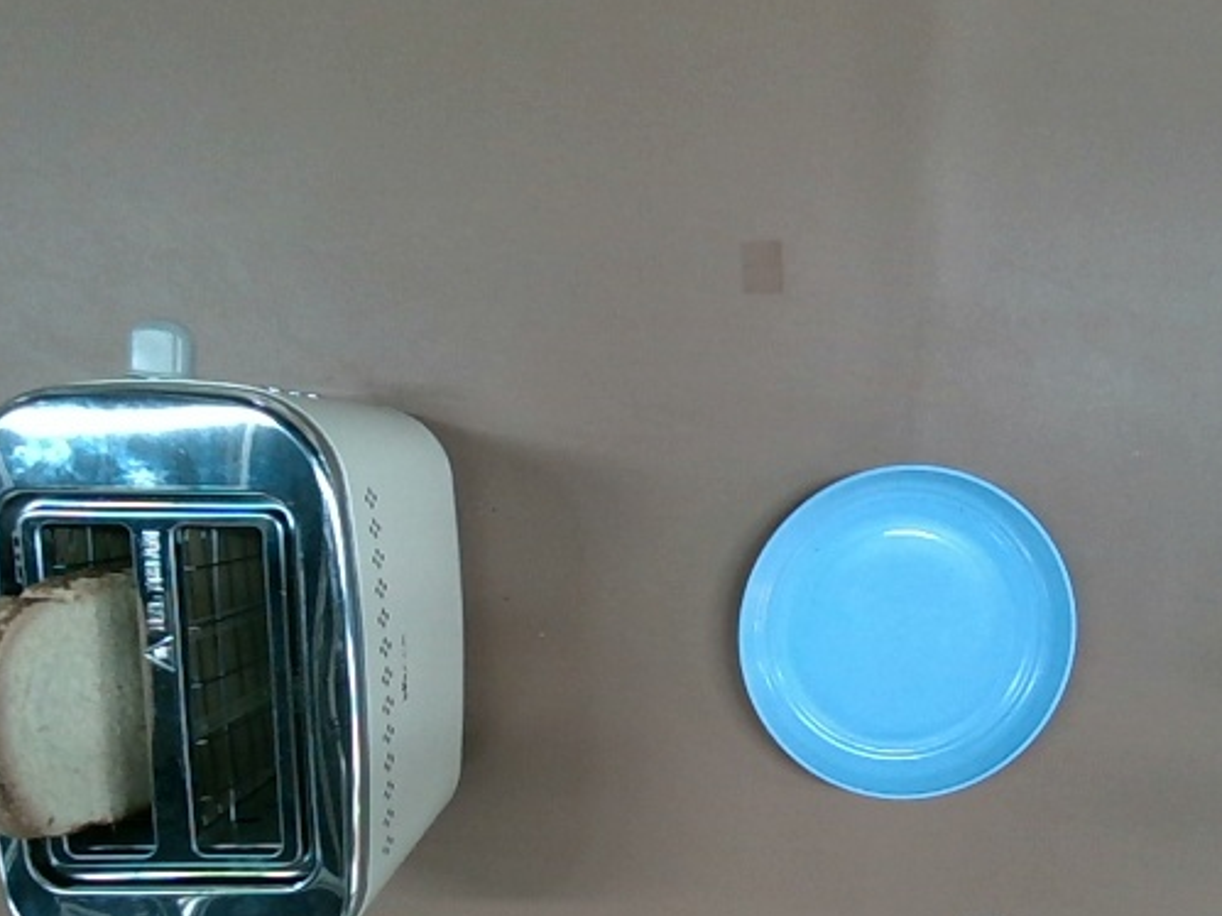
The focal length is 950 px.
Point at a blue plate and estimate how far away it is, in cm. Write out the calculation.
Location: (909, 601)
Endpoints: (740, 631), (1076, 631)
Apparent size = 1076 − 740 = 336 px
Real size ≈ 19.8 cm
Depth = focal length × real size / apparent size = 950 × 19.8 / 336 = 56.0 cm
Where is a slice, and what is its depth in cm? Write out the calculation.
Location: (47, 662)
Endpoints: (43, 583), (55, 833)
Apparent size = √((55 − 43)² + (833 − 583)²) = 250 px
Real size ≈ 9.6 cm
Depth = focal length × real size / apparent size = 950 × 9.6 / 250 = 36.5 cm
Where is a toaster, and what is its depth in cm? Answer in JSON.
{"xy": [277, 522], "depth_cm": 37.5}
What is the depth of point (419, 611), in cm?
46.5
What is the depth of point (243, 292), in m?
0.534
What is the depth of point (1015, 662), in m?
0.571
